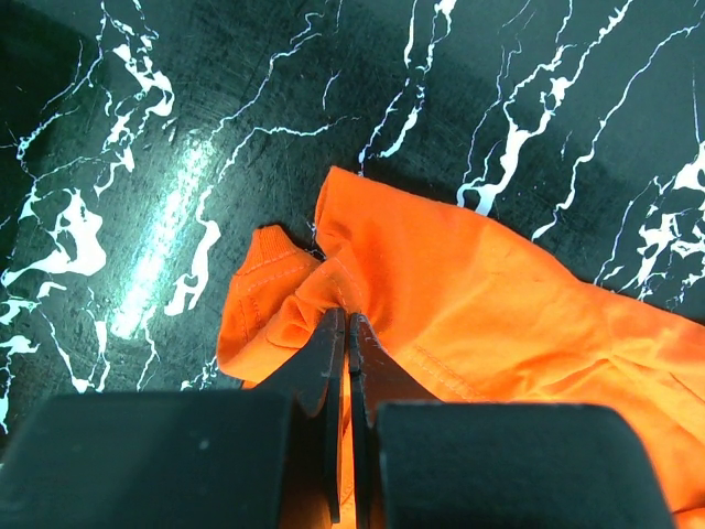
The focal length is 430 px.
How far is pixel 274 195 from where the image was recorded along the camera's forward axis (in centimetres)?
19.8

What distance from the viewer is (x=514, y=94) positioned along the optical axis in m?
0.196

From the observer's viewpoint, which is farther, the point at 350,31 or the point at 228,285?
the point at 228,285

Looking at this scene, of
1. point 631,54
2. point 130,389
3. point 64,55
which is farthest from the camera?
point 130,389

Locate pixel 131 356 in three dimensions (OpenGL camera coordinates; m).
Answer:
(-0.112, -0.044, -0.214)

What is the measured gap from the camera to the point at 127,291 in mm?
204

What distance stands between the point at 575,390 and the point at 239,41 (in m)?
0.241

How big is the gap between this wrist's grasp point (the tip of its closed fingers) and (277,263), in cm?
6.0

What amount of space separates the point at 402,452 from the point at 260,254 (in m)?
0.172

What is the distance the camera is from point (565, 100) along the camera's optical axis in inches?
7.85

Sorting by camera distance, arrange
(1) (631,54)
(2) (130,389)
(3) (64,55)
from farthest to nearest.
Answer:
(2) (130,389) → (1) (631,54) → (3) (64,55)

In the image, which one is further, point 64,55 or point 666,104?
point 666,104

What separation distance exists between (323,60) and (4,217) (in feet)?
0.516

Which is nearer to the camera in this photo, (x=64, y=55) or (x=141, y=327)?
(x=64, y=55)

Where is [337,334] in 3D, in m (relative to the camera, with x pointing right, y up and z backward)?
(-0.004, -0.018, -0.117)

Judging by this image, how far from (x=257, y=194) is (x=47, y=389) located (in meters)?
0.147

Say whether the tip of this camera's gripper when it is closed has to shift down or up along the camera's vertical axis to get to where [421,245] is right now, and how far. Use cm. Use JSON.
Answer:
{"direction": "up", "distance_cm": 2.9}

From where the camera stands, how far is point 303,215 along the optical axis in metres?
0.203

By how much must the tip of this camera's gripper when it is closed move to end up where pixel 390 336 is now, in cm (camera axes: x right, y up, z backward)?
(1.8, -1.0, -3.7)

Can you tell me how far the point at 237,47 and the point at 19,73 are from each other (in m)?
0.089

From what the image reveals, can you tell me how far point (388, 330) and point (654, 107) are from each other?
0.168m

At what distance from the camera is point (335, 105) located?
0.622 ft

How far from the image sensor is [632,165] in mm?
212

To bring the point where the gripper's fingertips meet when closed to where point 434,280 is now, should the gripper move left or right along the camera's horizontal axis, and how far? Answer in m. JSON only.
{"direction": "right", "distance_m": 0.037}

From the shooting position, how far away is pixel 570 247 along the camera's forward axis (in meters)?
0.222

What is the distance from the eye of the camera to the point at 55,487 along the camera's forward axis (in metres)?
0.030

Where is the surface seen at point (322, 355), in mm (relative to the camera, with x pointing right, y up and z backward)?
(-7, -20, -100)
